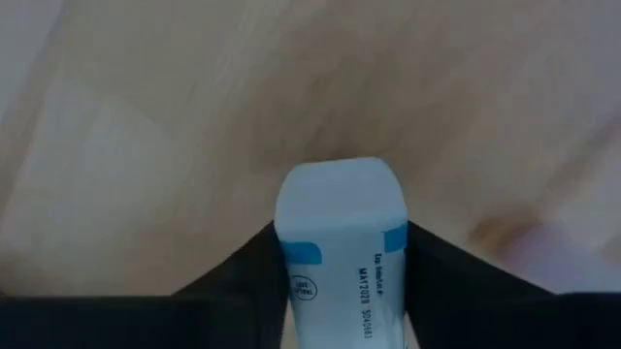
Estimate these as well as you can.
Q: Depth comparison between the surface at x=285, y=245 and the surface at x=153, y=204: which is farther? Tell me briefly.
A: The surface at x=153, y=204 is more distant.
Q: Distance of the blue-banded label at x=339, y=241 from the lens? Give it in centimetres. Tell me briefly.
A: I'd estimate 7.9 cm.
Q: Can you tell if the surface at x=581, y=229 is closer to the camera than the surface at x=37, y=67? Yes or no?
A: No.
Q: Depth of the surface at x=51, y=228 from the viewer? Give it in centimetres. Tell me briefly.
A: I'd say 12.7 cm.
